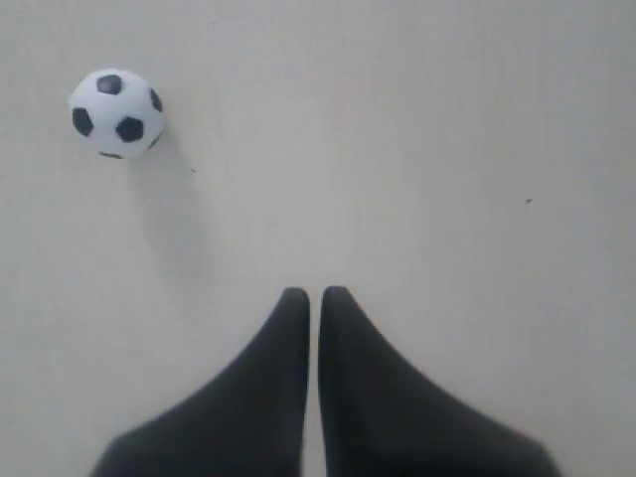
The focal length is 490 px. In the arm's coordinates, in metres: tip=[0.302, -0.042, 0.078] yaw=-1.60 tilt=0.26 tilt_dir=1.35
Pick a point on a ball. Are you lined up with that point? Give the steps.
Ball: pixel (117, 111)
Spot straight below the gripper: (375, 227)
Error right in the picture: about -0.092 m
Error up in the picture: about 0.048 m
Picture right, in the arm's axes = (cos(yaw), sin(yaw)) = (cos(-1.60), sin(-1.60)) = (-0.029, -1.000)
Picture up, in the arm's axes = (-sin(yaw), cos(yaw)) = (1.000, -0.029)
Move = error right * picture right + error up * picture up = -0.092 * (-0.029, -1.000) + 0.048 * (1.000, -0.029) = (0.051, 0.091) m
Target = tip + move = (0.302, -0.042) + (0.051, 0.091) = (0.353, 0.049) m
Distance to move = sqrt(0.051^2 + 0.091^2) = 0.104 m
Lined up (within 0.02 m)? 0.104 >= 0.02, so no
